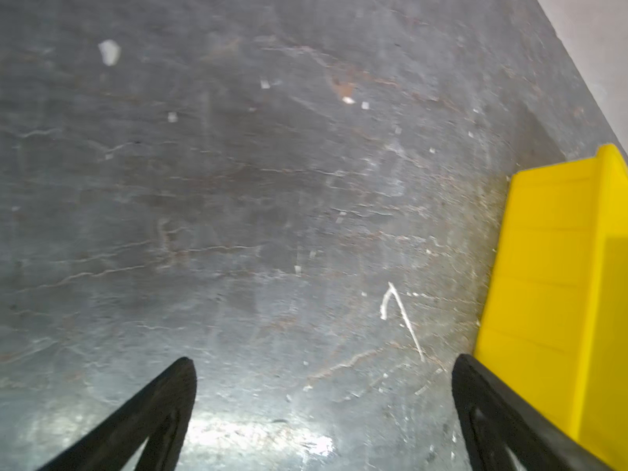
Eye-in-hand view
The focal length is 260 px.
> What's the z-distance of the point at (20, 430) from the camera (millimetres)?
111 mm.
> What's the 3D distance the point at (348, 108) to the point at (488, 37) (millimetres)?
194 mm.
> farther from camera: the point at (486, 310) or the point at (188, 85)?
The point at (486, 310).
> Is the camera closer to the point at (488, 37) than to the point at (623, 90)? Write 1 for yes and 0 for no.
1
